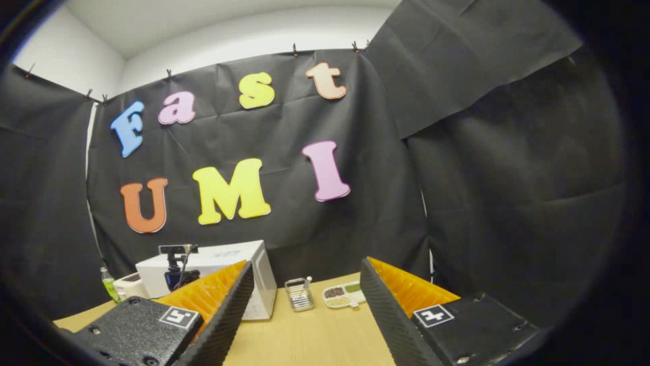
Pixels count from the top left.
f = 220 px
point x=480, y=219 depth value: 0.653 metres
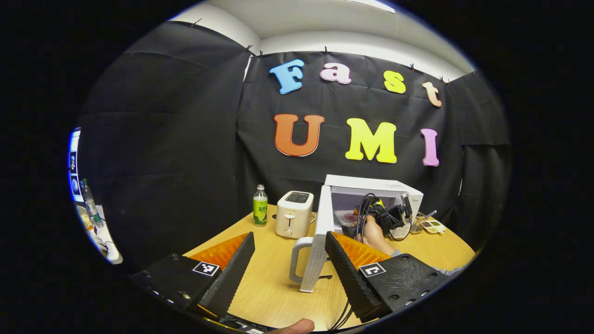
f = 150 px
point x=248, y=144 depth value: 0.878 metres
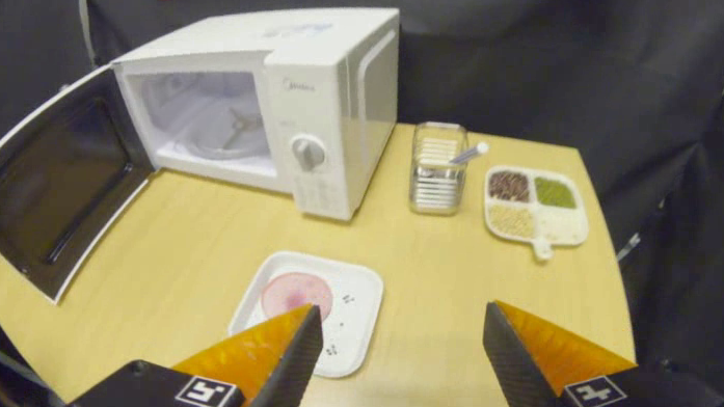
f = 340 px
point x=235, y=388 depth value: 0.077 metres
